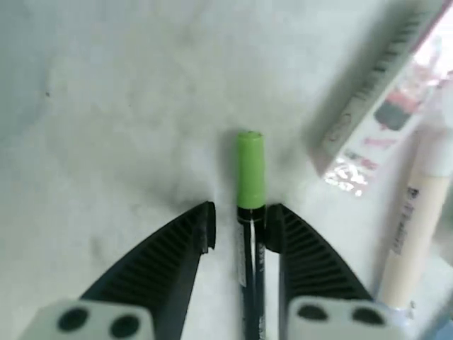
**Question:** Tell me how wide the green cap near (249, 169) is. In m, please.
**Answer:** 0.010 metres wide.

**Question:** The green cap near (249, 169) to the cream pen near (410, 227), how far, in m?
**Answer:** approx 0.069 metres

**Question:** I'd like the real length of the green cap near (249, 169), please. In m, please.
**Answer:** 0.032 metres end to end.

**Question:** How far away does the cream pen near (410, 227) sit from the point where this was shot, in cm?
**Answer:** It's about 12.8 centimetres away.

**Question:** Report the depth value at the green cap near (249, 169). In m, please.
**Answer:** Maybe 0.122 metres.

